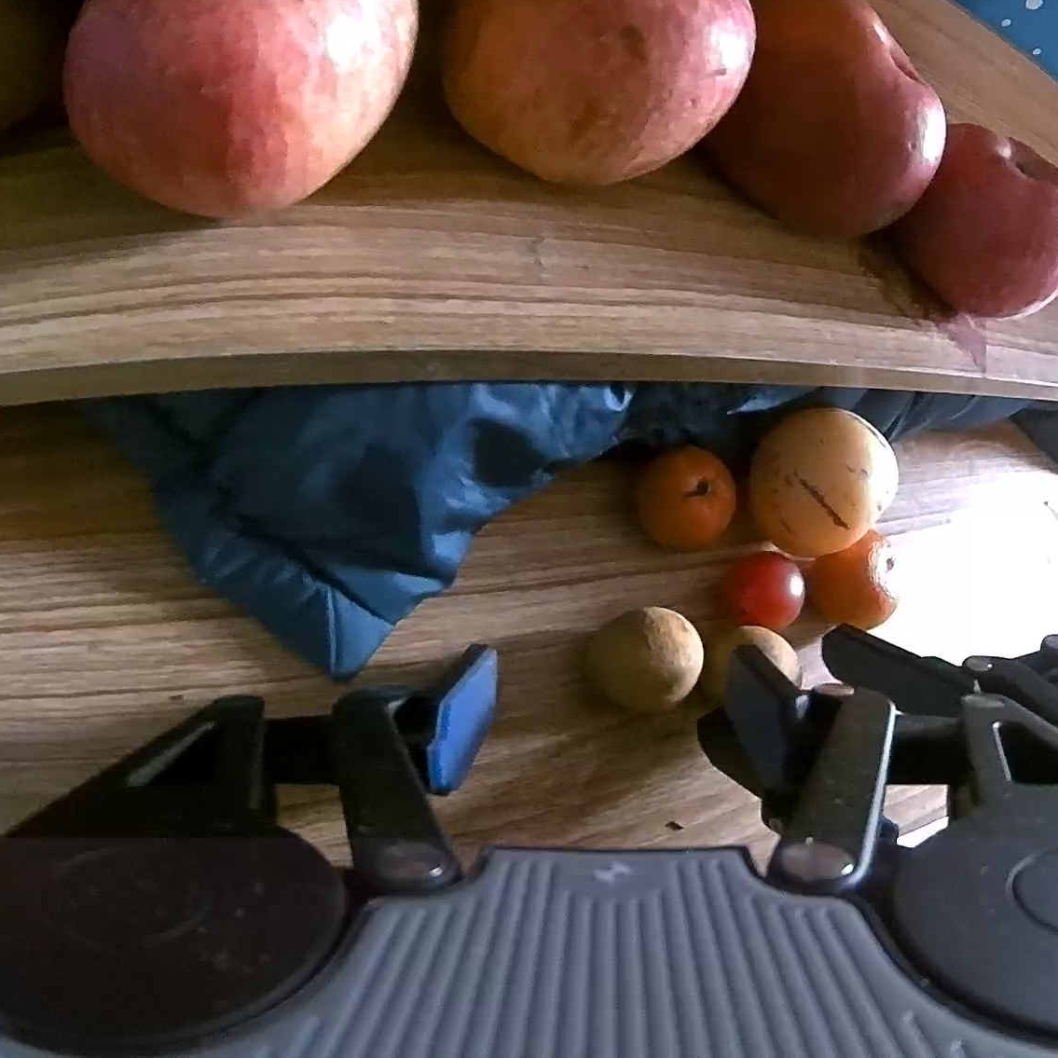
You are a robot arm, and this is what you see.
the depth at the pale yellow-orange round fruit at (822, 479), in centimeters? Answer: 18.4cm.
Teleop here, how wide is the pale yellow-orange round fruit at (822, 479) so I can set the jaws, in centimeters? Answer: Something like 4.0cm.
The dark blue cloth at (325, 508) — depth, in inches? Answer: 5.3in or so.
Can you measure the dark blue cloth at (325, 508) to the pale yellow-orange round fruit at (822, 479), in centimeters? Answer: Estimated: 12.8cm.
